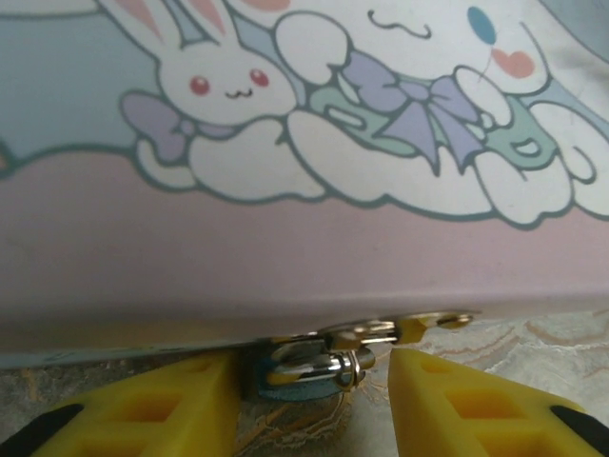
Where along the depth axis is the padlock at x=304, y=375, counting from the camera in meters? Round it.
0.09 m.
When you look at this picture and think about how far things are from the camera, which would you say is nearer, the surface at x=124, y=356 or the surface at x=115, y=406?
The surface at x=115, y=406.
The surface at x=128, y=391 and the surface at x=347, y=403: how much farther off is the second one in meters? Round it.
0.04 m.
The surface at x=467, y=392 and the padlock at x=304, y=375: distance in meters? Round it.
0.04 m.
